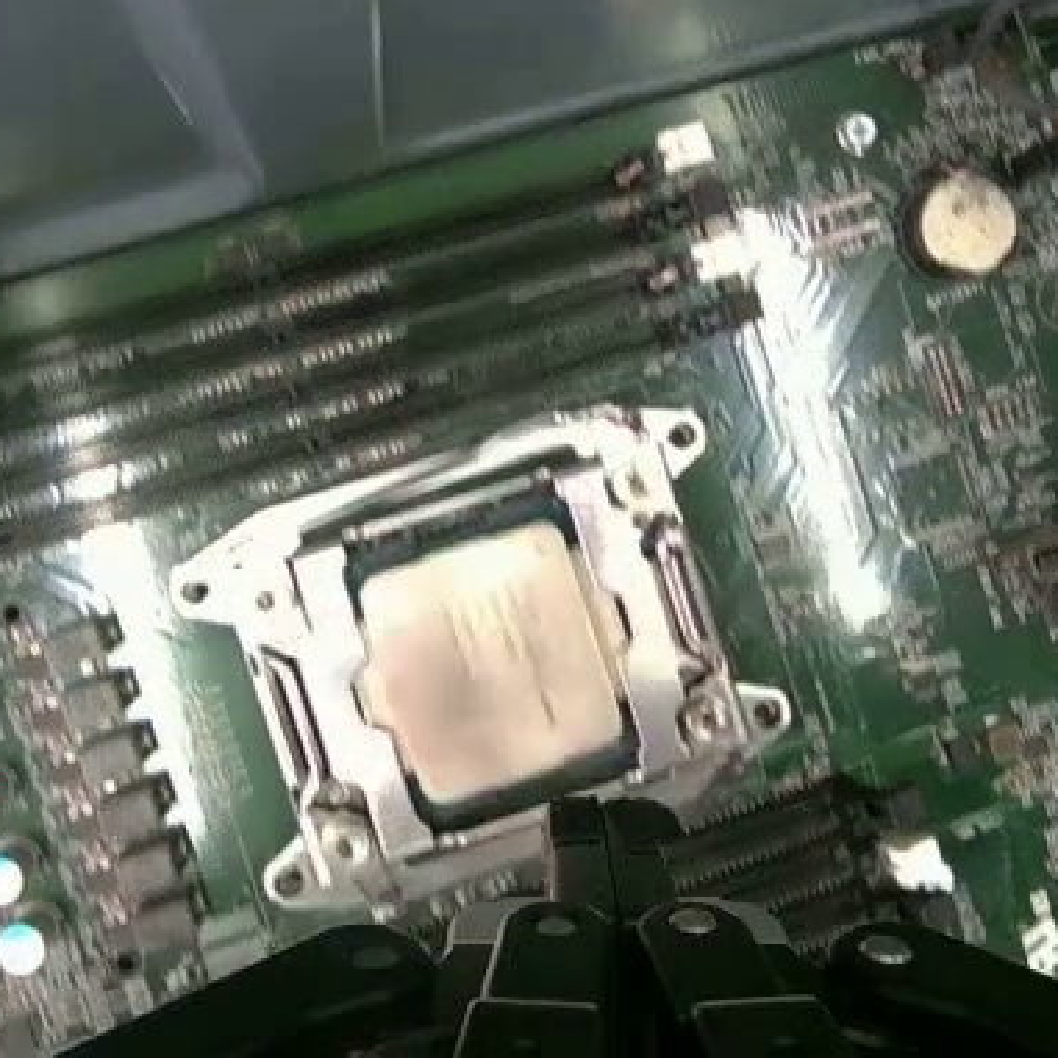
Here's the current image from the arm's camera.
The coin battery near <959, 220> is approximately 2.2 cm in width.
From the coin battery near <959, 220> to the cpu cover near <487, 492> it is 10.5 cm.
